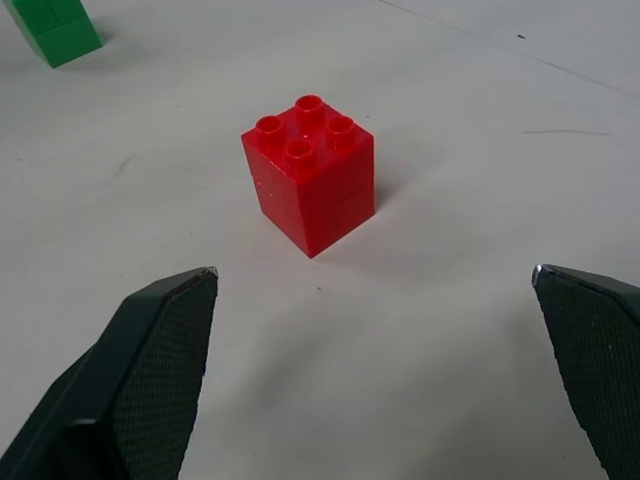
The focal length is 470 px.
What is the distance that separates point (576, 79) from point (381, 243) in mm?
128

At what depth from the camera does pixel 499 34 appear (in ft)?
0.758

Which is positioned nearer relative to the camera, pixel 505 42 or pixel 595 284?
pixel 595 284

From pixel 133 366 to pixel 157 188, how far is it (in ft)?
0.434

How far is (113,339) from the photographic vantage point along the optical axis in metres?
0.068

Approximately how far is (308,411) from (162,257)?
0.076 m

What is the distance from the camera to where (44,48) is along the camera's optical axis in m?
0.242

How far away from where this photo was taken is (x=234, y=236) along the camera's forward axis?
6.48 inches

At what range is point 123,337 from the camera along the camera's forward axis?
68 millimetres

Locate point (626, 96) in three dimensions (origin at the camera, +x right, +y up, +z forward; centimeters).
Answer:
(13.0, 6.1, 19.1)

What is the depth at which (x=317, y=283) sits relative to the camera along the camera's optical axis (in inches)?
5.83

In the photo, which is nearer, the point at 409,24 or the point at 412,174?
the point at 412,174

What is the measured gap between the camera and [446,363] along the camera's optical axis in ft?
0.403

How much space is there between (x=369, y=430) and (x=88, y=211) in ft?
0.437

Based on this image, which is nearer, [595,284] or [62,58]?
[595,284]

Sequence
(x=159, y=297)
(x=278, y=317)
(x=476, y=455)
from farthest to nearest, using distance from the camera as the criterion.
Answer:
(x=278, y=317) → (x=476, y=455) → (x=159, y=297)

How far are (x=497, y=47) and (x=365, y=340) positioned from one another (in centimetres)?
17.1

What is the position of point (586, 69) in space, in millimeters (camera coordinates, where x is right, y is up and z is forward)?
(122, 78, 206)

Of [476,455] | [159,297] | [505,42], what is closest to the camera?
[159,297]

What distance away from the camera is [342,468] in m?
0.109

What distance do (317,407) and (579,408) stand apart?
0.200 feet

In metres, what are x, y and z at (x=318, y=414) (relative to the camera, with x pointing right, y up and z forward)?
(0.000, -0.044, 0.118)

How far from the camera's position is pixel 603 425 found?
0.248 ft
